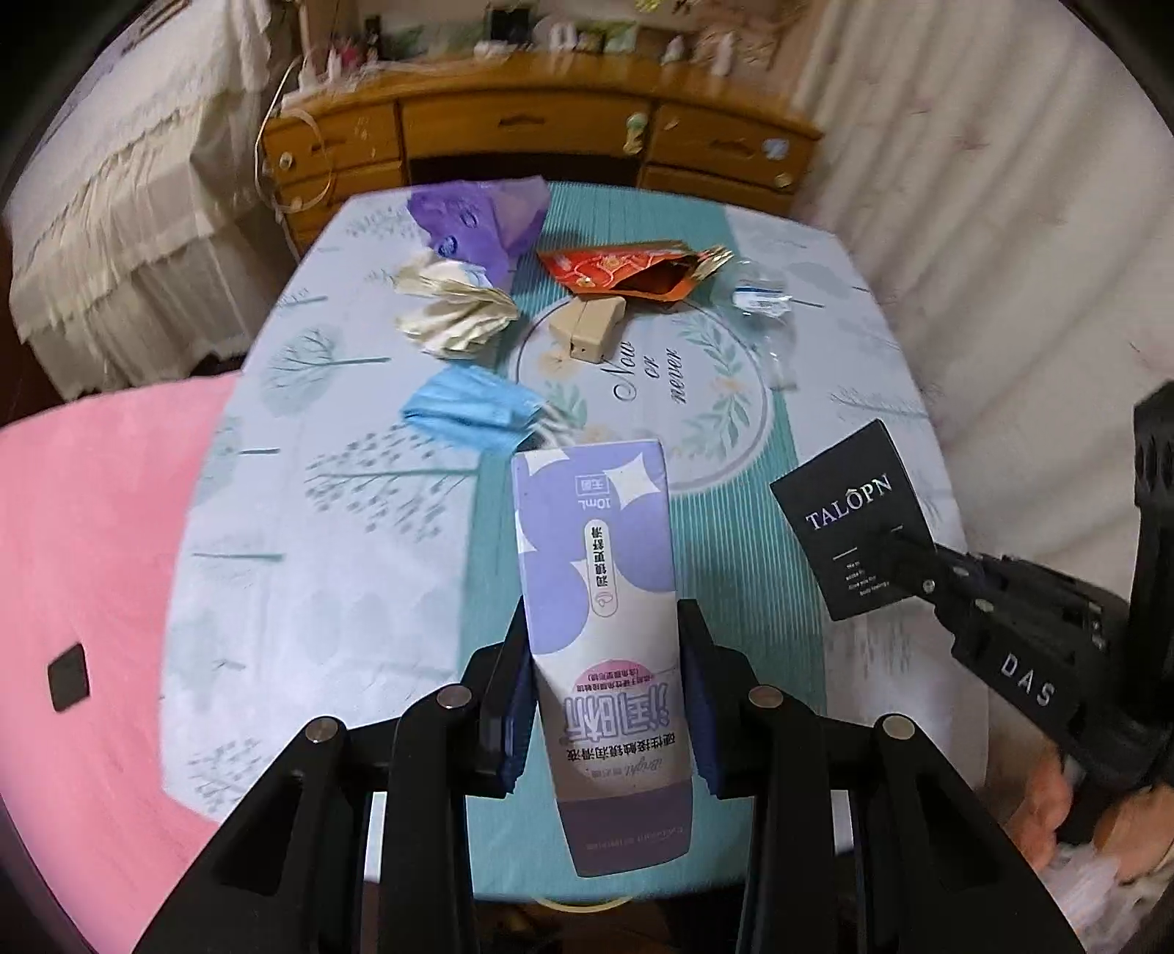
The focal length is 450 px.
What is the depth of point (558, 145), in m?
0.717
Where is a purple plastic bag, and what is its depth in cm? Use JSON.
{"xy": [483, 223], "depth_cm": 31.5}
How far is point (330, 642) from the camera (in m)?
0.235
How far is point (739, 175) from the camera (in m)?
0.756
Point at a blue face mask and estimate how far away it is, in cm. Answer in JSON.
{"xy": [462, 405], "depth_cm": 27.9}
